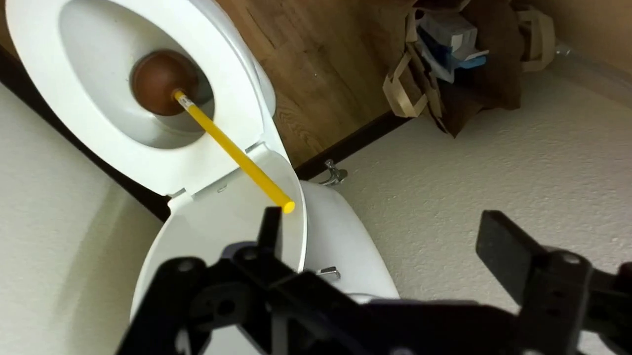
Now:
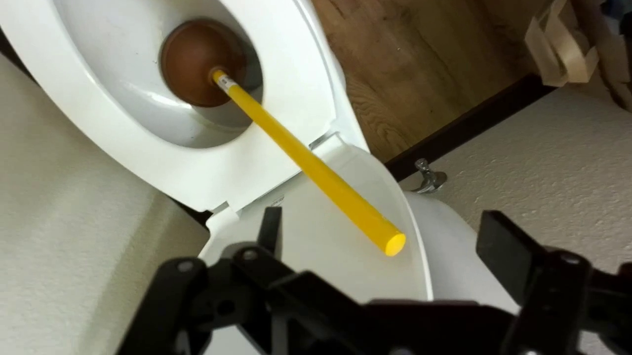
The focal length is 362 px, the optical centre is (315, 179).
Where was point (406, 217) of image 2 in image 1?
[298, 194]
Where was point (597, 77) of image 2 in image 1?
[427, 112]
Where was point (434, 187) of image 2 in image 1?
[338, 180]
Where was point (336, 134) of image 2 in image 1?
[263, 143]
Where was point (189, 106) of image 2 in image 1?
[151, 114]
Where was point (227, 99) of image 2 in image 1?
[182, 111]
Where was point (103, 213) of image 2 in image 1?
[66, 197]
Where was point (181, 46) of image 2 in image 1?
[150, 72]
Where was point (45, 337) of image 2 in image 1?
[27, 294]
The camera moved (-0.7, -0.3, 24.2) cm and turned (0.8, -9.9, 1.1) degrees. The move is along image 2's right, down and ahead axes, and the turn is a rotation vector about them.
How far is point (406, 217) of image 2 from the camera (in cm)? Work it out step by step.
Same point in image 1: (298, 194)
Lens distortion: small
Corrected for the turn = (298, 194) rotated by (-0.8, 9.9, -1.1) degrees = (361, 199)
Parallax in x = 361 - 406 = -45 px
Pixels from centre = 361 - 315 = 46 px
Depth = (focal length * move right - pixels from centre * move ahead) / parallax = (362 * (-0.7) - 46 * 24.2) / (-45) = (-253.4 - 1113.2) / (-45) = -1366.6 / (-45) = 30.4 cm
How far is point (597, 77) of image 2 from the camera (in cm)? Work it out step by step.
Same point in image 1: (427, 112)
Lens distortion: small
Corrected for the turn = (427, 112) rotated by (-0.8, 9.9, -1.1) degrees = (498, 110)
Parallax in x = 498 - 597 = -99 px
Pixels from centre = 498 - 315 = 183 px
Depth = (focal length * move right - pixels from centre * move ahead) / parallax = (362 * (-0.7) - 183 * 24.2) / (-99) = (-253.4 - 4428.6) / (-99) = -4682 / (-99) = 47.3 cm
